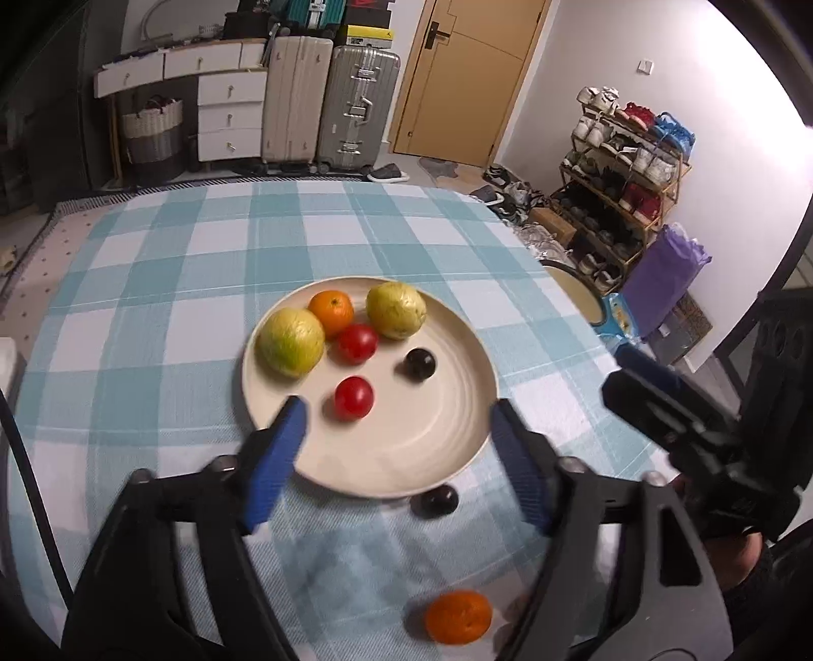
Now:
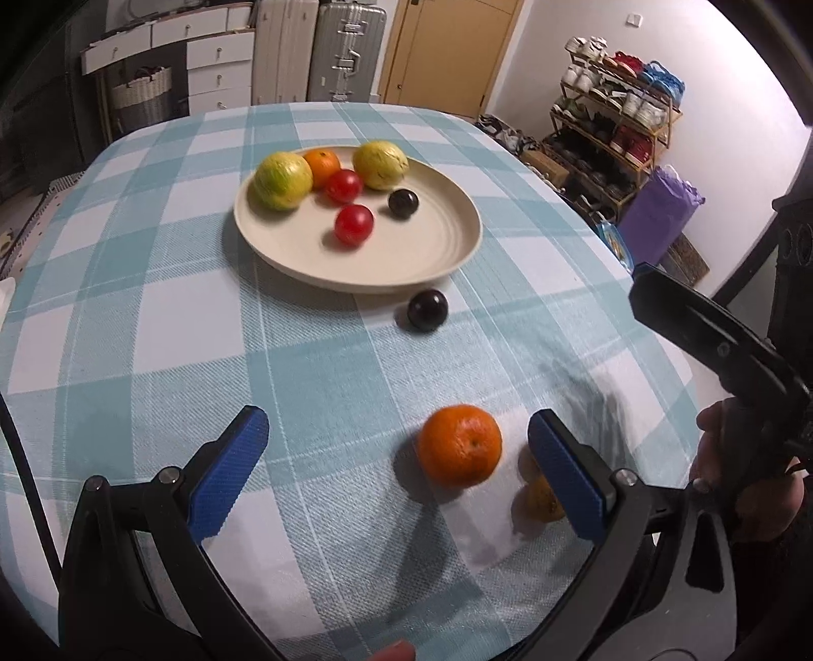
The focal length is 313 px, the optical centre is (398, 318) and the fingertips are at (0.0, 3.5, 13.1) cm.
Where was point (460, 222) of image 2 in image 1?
[475, 380]
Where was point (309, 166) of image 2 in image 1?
[320, 325]
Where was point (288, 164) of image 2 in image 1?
[298, 333]
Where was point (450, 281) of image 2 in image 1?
[465, 471]
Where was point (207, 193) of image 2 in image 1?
[210, 330]
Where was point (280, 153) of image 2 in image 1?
[288, 309]
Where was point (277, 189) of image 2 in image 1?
[286, 362]
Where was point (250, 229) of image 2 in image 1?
[259, 399]
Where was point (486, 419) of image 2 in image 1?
[481, 602]
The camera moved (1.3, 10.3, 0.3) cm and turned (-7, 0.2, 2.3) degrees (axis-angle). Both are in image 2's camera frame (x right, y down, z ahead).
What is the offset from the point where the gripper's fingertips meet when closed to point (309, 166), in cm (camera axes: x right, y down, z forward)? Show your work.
Match in image 1: (320, 325)
Lens distortion: too large to triangulate
Depth by eye ≈ 24.1 cm
Right of the camera ≈ -7.7 cm
Down from the camera ≈ -13.1 cm
From the fingertips = (right, down, depth) - fingertips = (-7.7, -13.1, 24.1) - (0.0, 3.5, 13.1) = (-7.7, -16.6, 11.0) cm
Between the fingers? no
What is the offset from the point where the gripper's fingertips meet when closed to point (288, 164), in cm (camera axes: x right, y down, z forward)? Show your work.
Match in image 1: (298, 333)
Lens distortion: too large to triangulate
Depth by eye ≈ 20.5 cm
Right of the camera ≈ -8.2 cm
Down from the camera ≈ -11.6 cm
From the fingertips = (right, down, depth) - fingertips = (-8.2, -11.6, 20.5) - (0.0, 3.5, 13.1) = (-8.2, -15.1, 7.4) cm
Between the fingers? no
